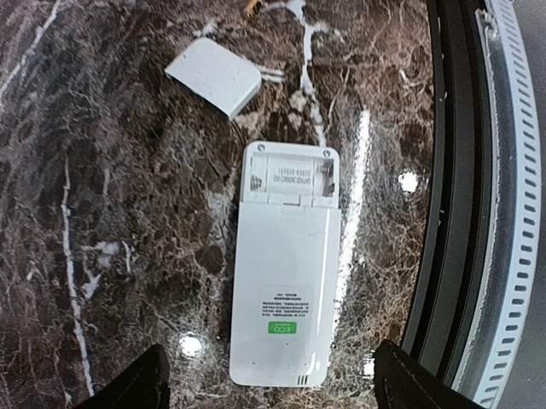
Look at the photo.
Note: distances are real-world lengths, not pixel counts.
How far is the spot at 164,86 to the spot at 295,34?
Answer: approx. 97 millimeters
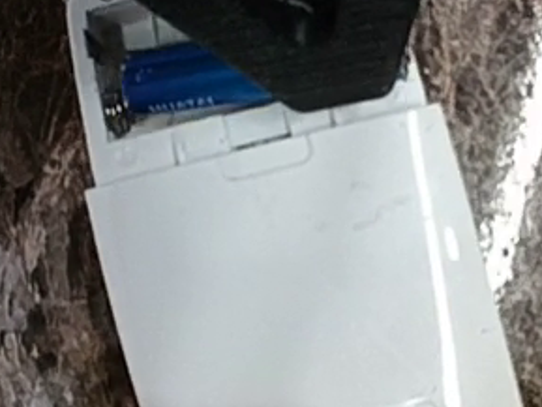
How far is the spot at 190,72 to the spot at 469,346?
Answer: approx. 57 millimeters
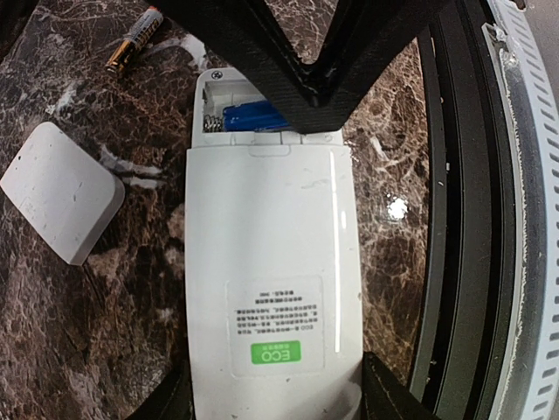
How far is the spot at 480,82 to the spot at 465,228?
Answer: approx. 91 millimeters
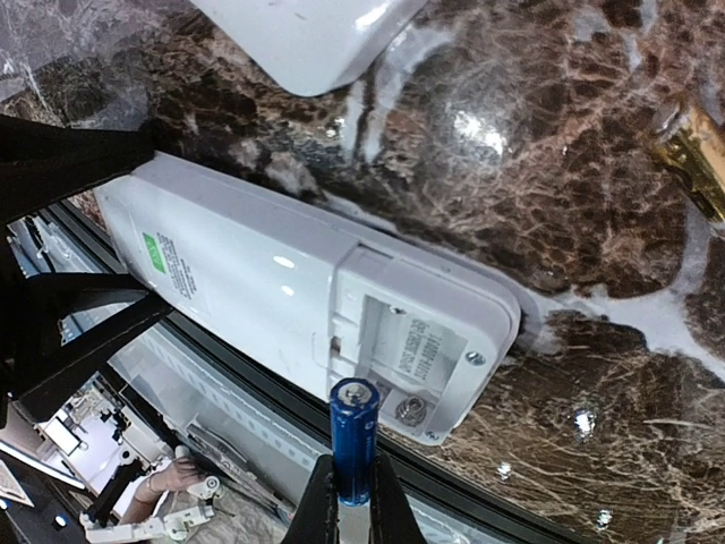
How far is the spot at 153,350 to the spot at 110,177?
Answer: approx. 218 millimeters
